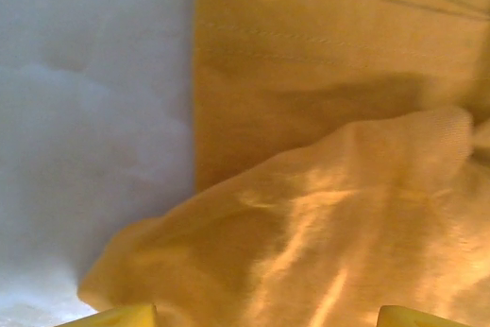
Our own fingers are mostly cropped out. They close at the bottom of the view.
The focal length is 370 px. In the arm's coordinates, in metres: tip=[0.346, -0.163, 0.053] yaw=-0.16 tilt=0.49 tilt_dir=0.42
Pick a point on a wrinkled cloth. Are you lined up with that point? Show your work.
Wrinkled cloth: at (375, 170)
Going straight down, the gripper lands at: (257, 310)
Offset right in the image ≈ 0.041 m
Offset up in the image ≈ 0.035 m
Image right, in the arm's axes = (cos(yaw), sin(yaw)) = (cos(-0.16), sin(-0.16)) = (0.987, -0.159)
Image up, in the arm's axes = (-sin(yaw), cos(yaw)) = (0.159, 0.987)
Move = offset right × image right + offset up × image up = 0.041 × (0.987, -0.159) + 0.035 × (0.159, 0.987) = (0.046, 0.028) m
New position = tip + move = (0.346, -0.163) + (0.046, 0.028) = (0.392, -0.135) m
Length of the move = √(0.046² + 0.028²) = 0.054 m
Lined up (within 0.02 m)? 0.054 ≥ 0.02, so no
